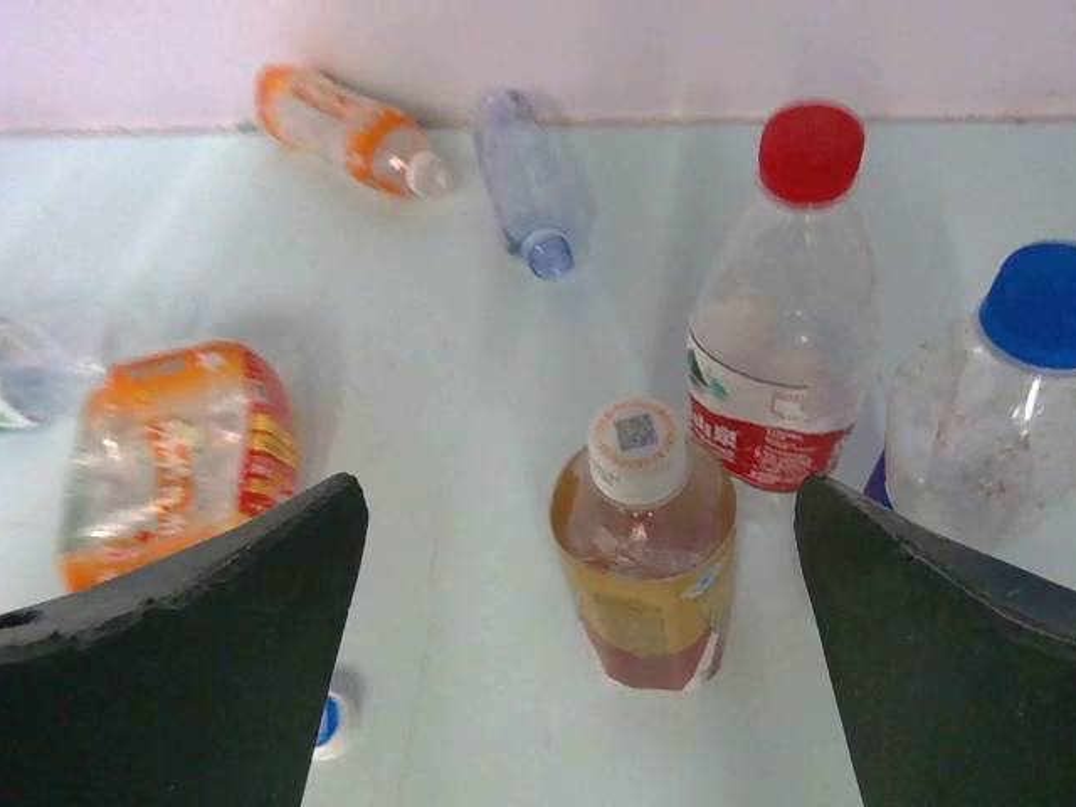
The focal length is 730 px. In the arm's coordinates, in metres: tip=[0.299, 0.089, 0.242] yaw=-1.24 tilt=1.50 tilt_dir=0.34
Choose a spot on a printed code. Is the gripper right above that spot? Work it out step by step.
Printed code: at (636, 436)
Where the gripper would land: (650, 729)
Offset right in the picture ≈ 0.010 m
Offset up in the picture ≈ 0.046 m
Picture right, in the arm's axes = (cos(yaw), sin(yaw)) = (cos(-1.24), sin(-1.24)) = (0.325, -0.946)
Picture up, in the arm's axes = (-sin(yaw), cos(yaw)) = (0.946, 0.325)
Move = offset right * picture right + offset up * picture up = 0.010 * (0.325, -0.946) + 0.046 * (0.946, 0.325) = (0.047, 0.005) m
Goal = tip + move = (0.299, 0.089) + (0.047, 0.005) = (0.346, 0.094) m
Length of the move = sqrt(0.047^2 + 0.005^2) = 0.047 m
Lined up (within 0.02 m)? 0.047 >= 0.02, so no
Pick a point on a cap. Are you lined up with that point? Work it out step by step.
Cap: at (1058, 303)
Where the gripper would land: (650, 729)
Offset right in the picture ≈ 0.116 m
Offset up in the picture ≈ 0.048 m
Picture right, in the arm's axes = (cos(yaw), sin(yaw)) = (cos(-1.24), sin(-1.24)) = (0.325, -0.946)
Picture up, in the arm's axes = (-sin(yaw), cos(yaw)) = (0.946, 0.325)
Move = offset right * picture right + offset up * picture up = 0.116 * (0.325, -0.946) + 0.048 * (0.946, 0.325) = (0.083, -0.094) m
Goal = tip + move = (0.299, 0.089) + (0.083, -0.094) = (0.382, -0.005) m
Length of the move = sqrt(0.083^2 + (-0.094)^2) = 0.125 m
Lined up (within 0.02 m)? 0.125 >= 0.02, so no
